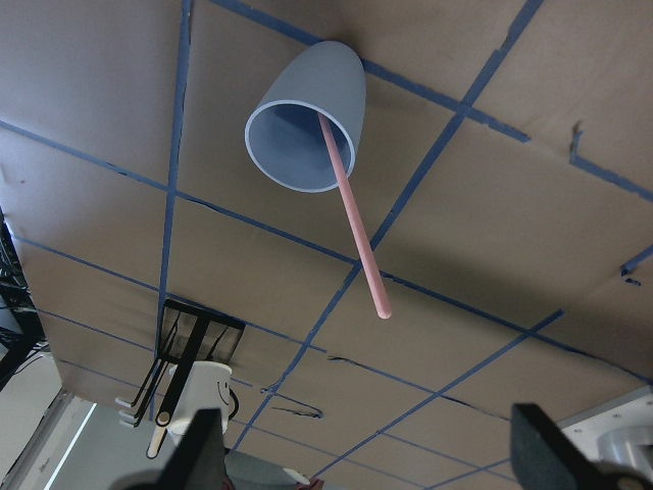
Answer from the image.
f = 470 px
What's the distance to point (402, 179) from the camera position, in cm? 46.5
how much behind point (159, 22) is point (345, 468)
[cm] 82.3
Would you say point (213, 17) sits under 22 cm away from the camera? no
